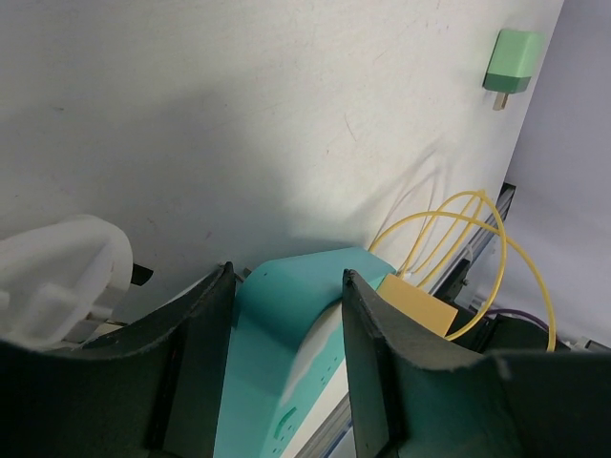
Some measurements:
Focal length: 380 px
(1) Estimate the distance from the camera to the spot at (84, 241).
a: 0.107 meters
b: 0.014 meters
c: 0.027 meters
d: 0.054 meters
Solution: a
(2) Estimate the distance from the camera to the spot at (555, 118).
a: 0.246 meters
b: 0.540 meters
c: 0.112 meters
Solution: b
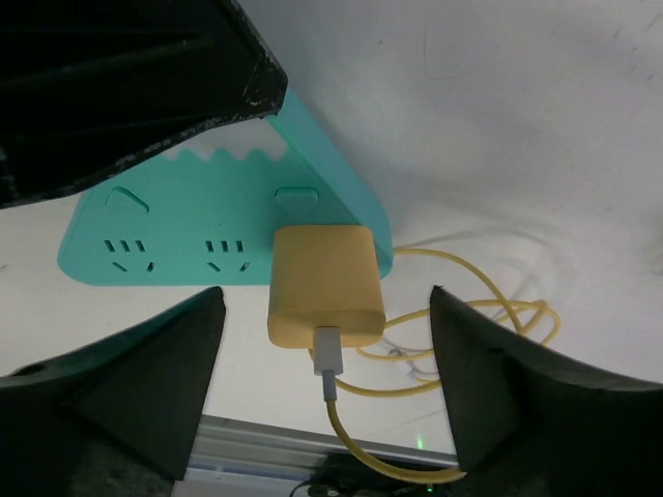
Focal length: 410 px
(3) Estimate the distance from the camera to the spot at (405, 403).
a: 0.318 meters
b: 0.178 meters
c: 0.570 meters
Solution: a
(4) Estimate the distance from the camera to the spot at (522, 80).
a: 0.113 meters
b: 0.074 meters
c: 0.261 meters
d: 0.172 meters
Solution: d
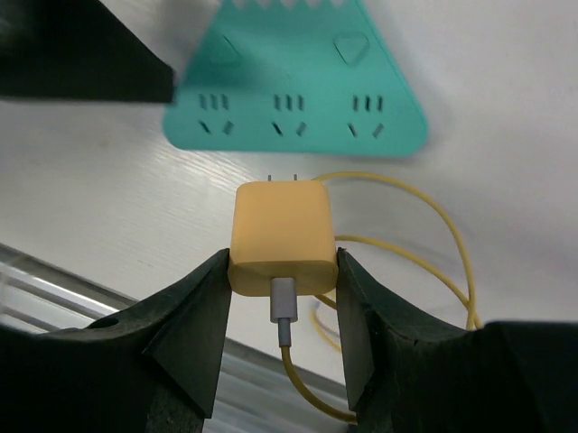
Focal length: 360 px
(5) Estimate the distance from the camera to the spot at (28, 247).
a: 0.178 meters
b: 0.114 meters
c: 0.277 meters
Solution: c
(6) Estimate the distance from the camera to the spot at (394, 408).
a: 0.108 meters
b: 0.040 meters
c: 0.065 meters
Solution: c
